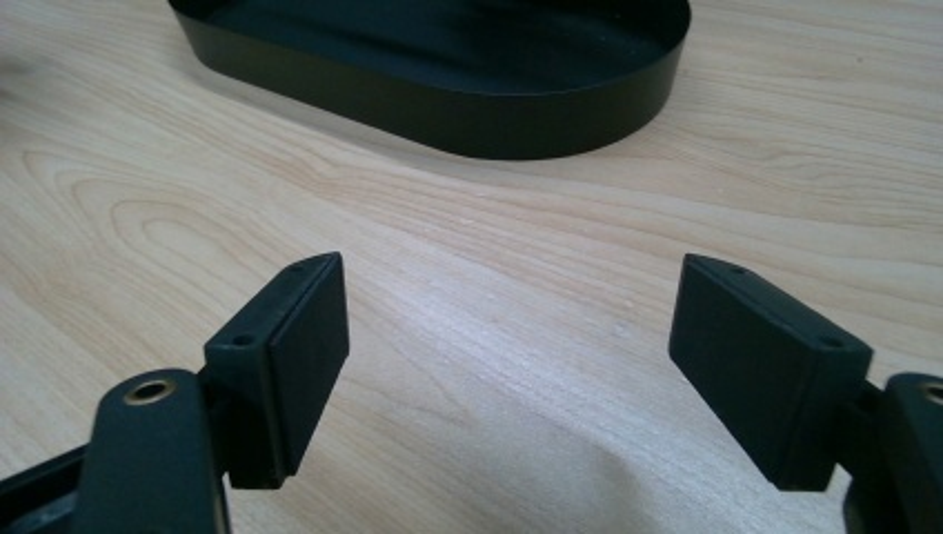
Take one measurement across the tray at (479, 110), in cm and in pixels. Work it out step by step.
Physical size ≈ 21.0 cm
Edge pixels: (243, 80), (672, 80)
Apparent size = 672 - 243 = 429 px
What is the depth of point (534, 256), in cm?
16.5
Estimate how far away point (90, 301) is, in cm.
16.4
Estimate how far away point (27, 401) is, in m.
0.141
